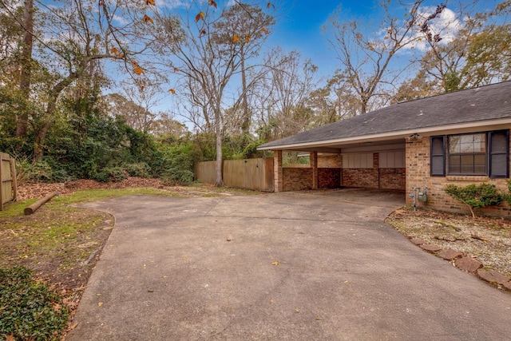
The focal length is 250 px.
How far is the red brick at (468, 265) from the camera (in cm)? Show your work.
Opposite edges: (455, 260), (481, 267)
Physical size: about 35.1 cm
Size in the image = sqrt((481 - 455)^2 + (267 - 260)^2) = 27 px
Depth = focal length * physical size / size in the image = 250 * 35.1 / 27 = 325.0 cm
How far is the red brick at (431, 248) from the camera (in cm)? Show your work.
Opposite edges: (419, 245), (440, 250)
Physical size: about 34.0 cm
Size in the image = sqrt((440 - 419)^2 + (250 - 245)^2) = 22 px
Depth = focal length * physical size / size in the image = 250 * 34.0 / 22 = 386.4 cm
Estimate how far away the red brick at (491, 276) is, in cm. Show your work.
Opposite edges: (477, 271), (509, 280)
Physical size: about 39.7 cm
Size in the image = sqrt((509 - 477)^2 + (280 - 271)^2) = 33 px
Depth = focal length * physical size / size in the image = 250 * 39.7 / 33 = 300.8 cm
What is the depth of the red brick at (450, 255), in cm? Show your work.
Opposite edges: (439, 252), (460, 256)
Physical size: about 31.6 cm
Size in the image = sqrt((460 - 439)^2 + (256 - 252)^2) = 21 px
Depth = focal length * physical size / size in the image = 250 * 31.6 / 21 = 376.2 cm
